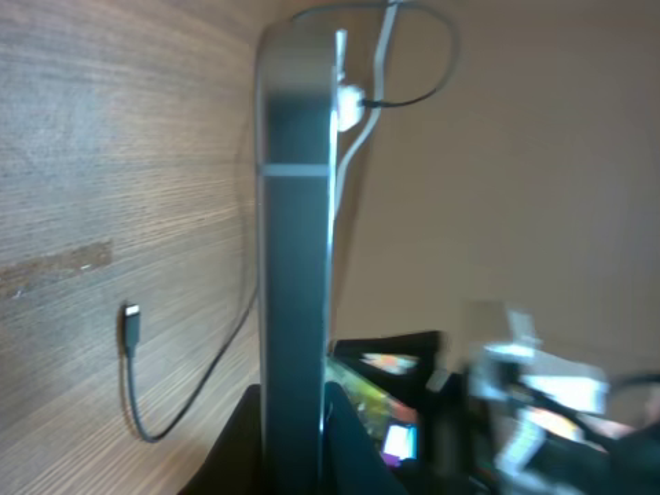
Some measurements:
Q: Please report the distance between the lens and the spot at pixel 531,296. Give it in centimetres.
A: about 92.5 centimetres
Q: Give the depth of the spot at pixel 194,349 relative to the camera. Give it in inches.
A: about 15.8 inches
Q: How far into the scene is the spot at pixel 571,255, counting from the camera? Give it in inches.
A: about 35.0 inches
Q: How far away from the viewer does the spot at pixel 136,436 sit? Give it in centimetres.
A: about 34.0 centimetres
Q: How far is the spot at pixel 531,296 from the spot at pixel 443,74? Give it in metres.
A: about 0.469 metres
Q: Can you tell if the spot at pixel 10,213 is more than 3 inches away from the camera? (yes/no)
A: yes
